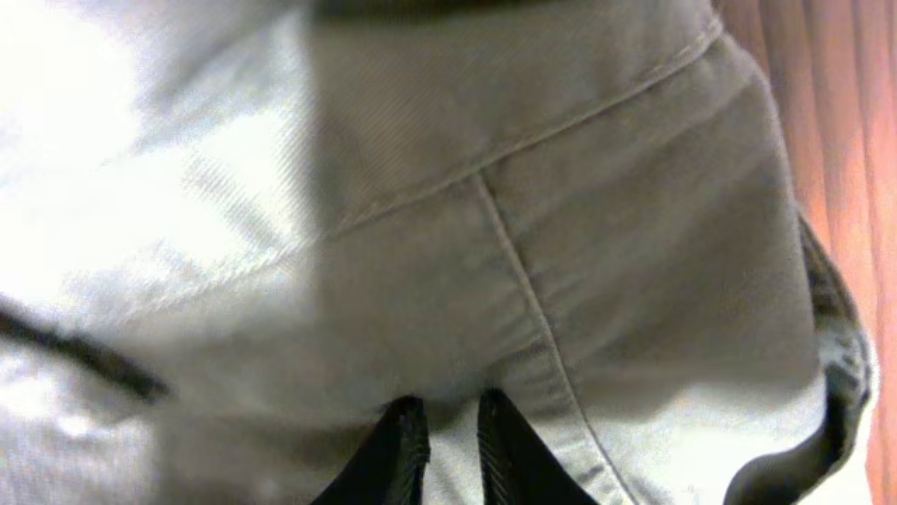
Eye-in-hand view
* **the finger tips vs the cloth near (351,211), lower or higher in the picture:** lower
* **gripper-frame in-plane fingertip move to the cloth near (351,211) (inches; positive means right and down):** [-0.7, -1.6]
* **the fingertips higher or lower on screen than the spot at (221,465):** higher
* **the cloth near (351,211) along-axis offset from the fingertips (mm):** 10
